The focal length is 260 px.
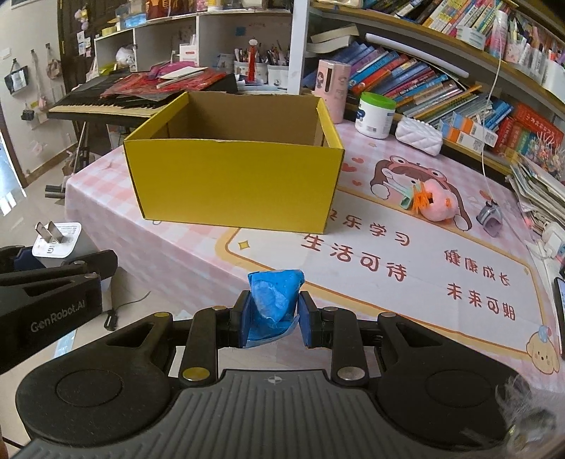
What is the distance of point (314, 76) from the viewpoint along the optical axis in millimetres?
711

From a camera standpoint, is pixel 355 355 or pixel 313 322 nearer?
pixel 355 355

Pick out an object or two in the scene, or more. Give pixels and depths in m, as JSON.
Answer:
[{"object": "cartoon printed mat", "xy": [405, 268], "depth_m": 0.302}, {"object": "pink checked cloth", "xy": [106, 197], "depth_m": 0.362}, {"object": "pink plush toy", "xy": [439, 205], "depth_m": 0.342}, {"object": "open yellow cardboard box", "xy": [235, 183], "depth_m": 0.282}, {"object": "crumpled blue wrapper-like wad", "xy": [274, 299], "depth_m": 0.135}]

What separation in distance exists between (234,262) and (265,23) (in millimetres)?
1045

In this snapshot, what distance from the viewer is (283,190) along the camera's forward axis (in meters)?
0.286

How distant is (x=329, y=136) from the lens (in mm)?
306

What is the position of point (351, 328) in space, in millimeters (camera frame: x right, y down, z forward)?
(26, 31, 81)

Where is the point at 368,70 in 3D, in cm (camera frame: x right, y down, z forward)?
(27.9, -48.5, 62.9)

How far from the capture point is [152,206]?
0.312 meters

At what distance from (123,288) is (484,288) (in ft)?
4.242

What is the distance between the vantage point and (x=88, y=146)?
1.122 metres

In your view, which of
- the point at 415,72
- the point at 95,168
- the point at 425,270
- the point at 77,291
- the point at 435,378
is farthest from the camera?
the point at 415,72

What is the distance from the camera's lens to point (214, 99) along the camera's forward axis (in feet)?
1.343

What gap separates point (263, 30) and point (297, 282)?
3.675 ft

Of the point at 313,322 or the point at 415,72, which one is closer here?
the point at 313,322

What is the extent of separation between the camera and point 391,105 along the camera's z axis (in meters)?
0.536

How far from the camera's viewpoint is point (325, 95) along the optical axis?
23.02 inches

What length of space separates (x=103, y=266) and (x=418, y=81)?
2.698ft
